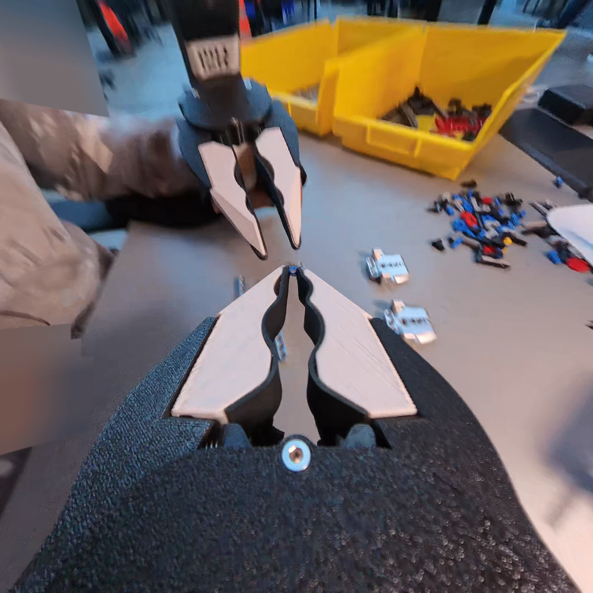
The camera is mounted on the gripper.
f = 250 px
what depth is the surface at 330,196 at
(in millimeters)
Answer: Around 341 millimeters.
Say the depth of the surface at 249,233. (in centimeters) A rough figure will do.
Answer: I'd estimate 18 centimeters.
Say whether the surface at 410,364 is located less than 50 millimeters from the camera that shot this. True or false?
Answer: False
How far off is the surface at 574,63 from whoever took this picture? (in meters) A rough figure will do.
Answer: The surface at 574,63 sits about 2.49 meters away.
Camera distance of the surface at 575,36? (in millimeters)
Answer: Its depth is about 2975 millimeters.
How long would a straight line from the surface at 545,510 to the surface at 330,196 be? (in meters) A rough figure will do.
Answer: roughly 0.34 meters
